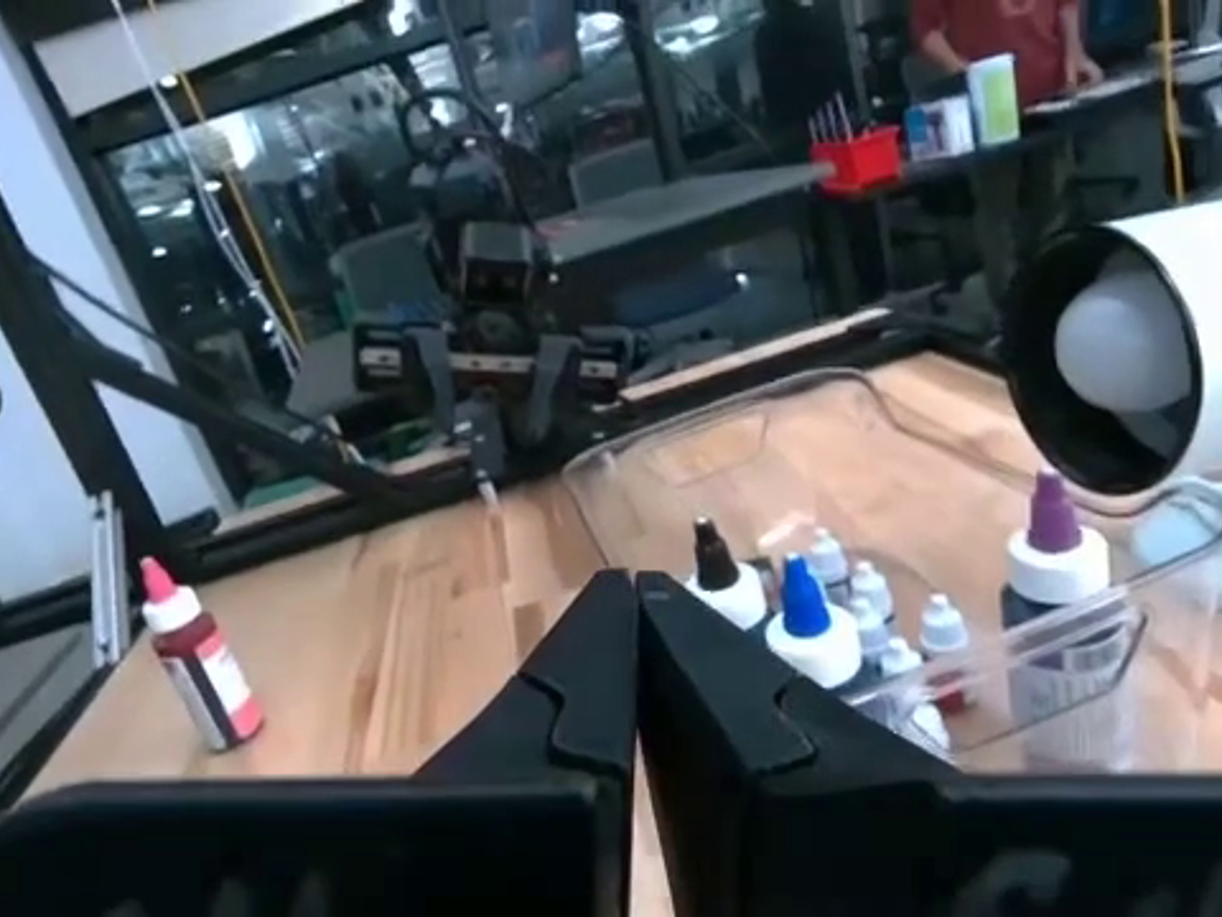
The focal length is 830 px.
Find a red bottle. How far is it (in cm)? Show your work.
Location: (187, 640)
Opposite edges: (145, 558), (239, 741)
Apparent size = sqrt((239 - 145)^2 + (741 - 558)^2) = 206 px
Real size: about 11.9 cm
Depth = focal length * real size / apparent size = 830 * 11.9 / 206 = 47.9 cm
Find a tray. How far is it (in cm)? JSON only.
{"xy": [810, 454], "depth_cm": 62.0}
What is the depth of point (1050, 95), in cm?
276.1
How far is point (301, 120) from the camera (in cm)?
331.7
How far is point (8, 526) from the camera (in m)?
2.938
